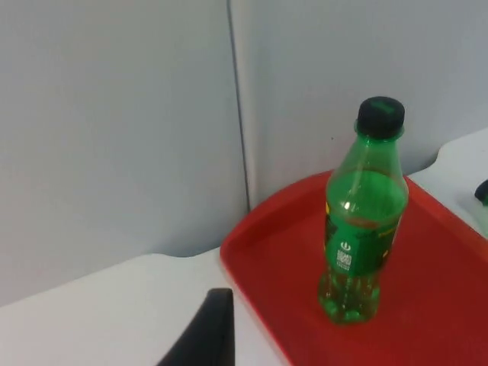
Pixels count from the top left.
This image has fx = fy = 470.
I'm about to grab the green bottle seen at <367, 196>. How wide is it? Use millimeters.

About 55 mm

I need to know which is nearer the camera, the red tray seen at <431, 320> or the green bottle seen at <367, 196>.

The green bottle

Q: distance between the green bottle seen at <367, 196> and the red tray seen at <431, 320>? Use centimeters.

About 19.4 cm

